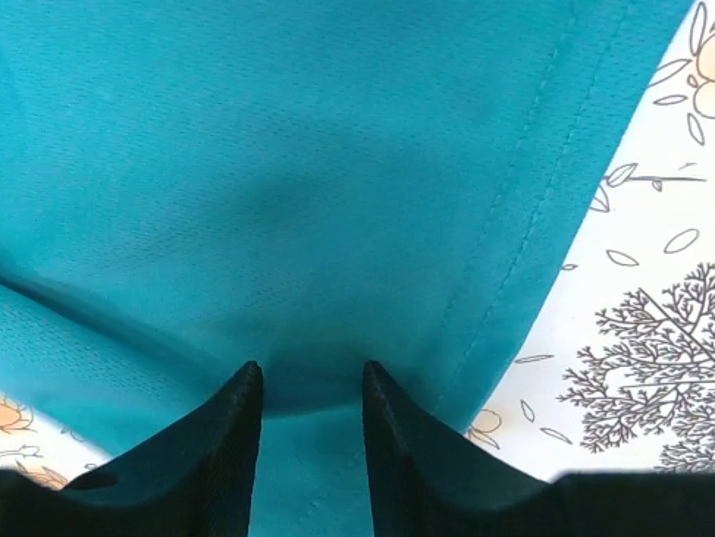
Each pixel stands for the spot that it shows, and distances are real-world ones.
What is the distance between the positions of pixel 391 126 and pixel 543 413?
85 mm

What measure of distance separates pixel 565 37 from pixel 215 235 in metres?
0.08

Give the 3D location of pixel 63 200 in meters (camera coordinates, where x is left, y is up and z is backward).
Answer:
(0.070, 0.016, -0.134)

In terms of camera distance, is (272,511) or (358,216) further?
(272,511)

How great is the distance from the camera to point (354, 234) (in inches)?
5.27

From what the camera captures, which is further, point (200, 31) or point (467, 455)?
point (200, 31)

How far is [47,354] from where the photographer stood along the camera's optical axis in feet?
0.48

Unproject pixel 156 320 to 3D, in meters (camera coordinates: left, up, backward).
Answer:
(0.053, -0.014, -0.147)

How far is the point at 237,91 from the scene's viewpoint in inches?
4.76

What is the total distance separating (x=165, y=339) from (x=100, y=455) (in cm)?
5.6

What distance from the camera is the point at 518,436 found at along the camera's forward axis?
0.16 m

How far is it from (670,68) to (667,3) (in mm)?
12

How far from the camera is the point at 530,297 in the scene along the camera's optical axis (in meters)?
0.14

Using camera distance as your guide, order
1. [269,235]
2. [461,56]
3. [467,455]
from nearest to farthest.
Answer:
1. [467,455]
2. [461,56]
3. [269,235]

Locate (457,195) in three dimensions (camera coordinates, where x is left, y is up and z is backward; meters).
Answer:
(-0.021, 0.016, -0.128)

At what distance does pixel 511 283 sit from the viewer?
134 mm

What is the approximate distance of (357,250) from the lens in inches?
5.33

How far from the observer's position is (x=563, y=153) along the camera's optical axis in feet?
0.40

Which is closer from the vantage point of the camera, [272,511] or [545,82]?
[545,82]

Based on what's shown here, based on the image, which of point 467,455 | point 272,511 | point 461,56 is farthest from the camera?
point 272,511

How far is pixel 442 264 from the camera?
0.443 feet

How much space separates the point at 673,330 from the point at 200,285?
0.373ft

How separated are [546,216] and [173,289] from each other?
0.09 m
